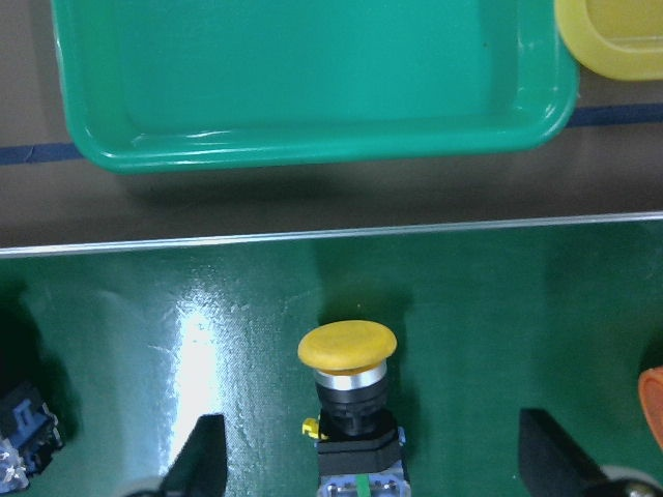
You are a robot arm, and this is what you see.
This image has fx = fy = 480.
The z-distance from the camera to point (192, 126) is 0.25 meters.
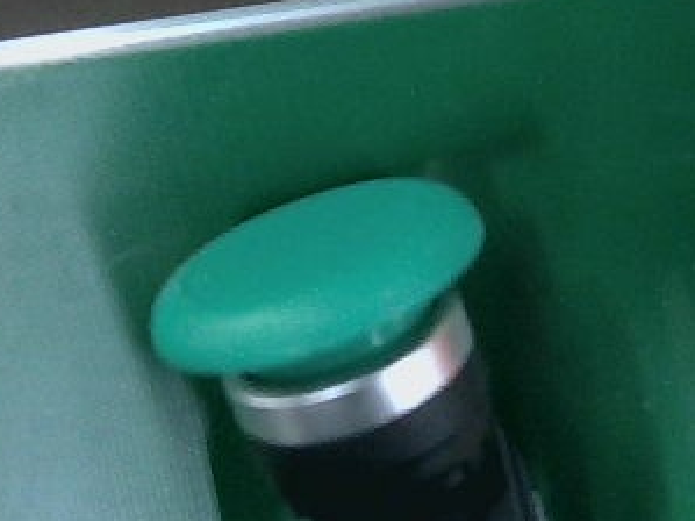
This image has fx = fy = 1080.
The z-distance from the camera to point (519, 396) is 0.15 meters.
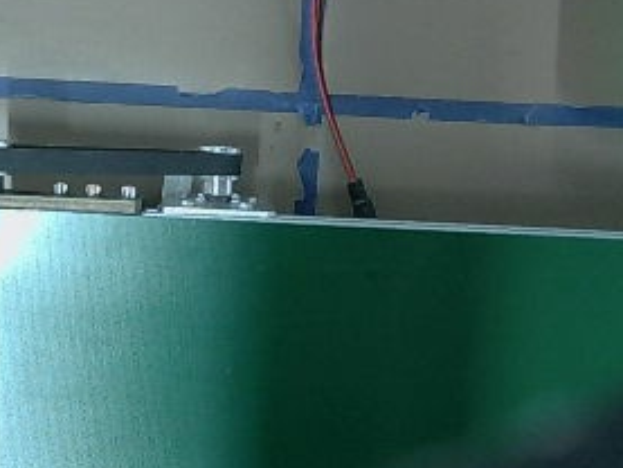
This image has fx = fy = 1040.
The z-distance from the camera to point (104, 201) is 0.43 meters.
